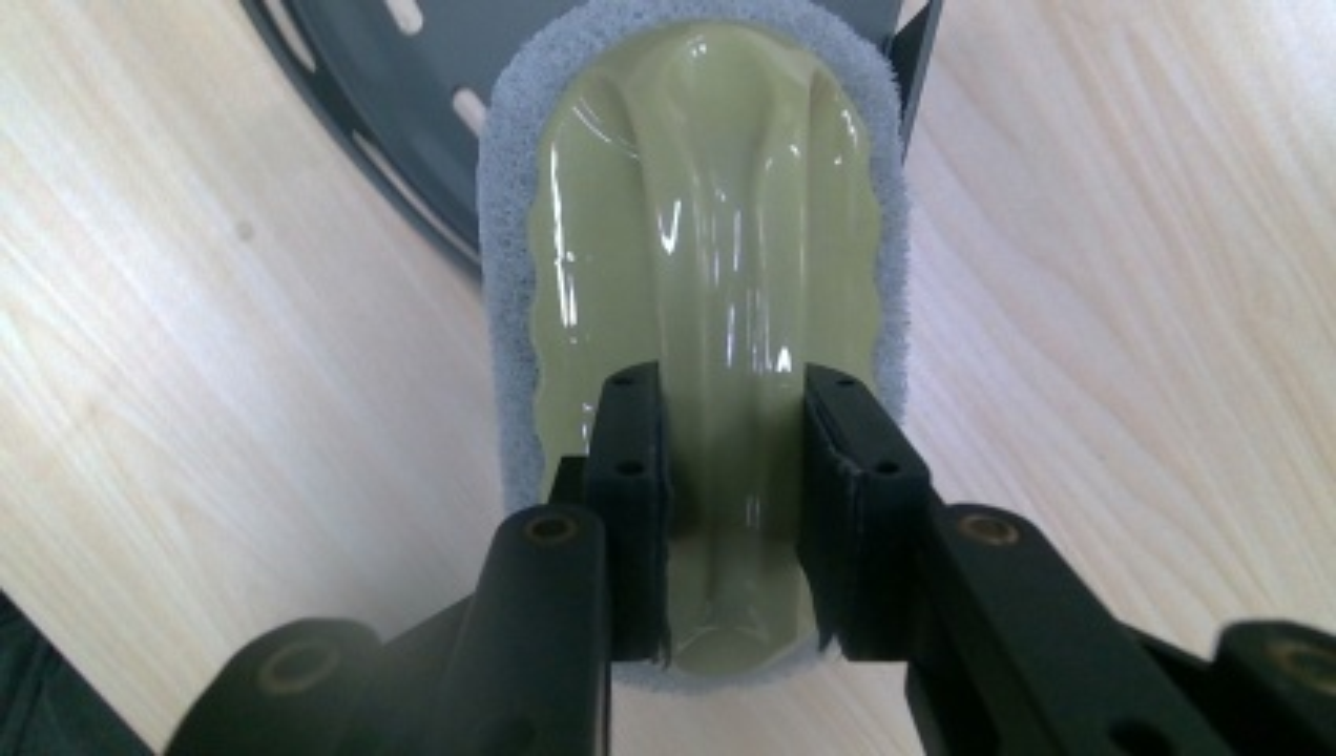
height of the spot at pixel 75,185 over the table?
0 mm
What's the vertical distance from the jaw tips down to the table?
121 mm
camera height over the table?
230 mm
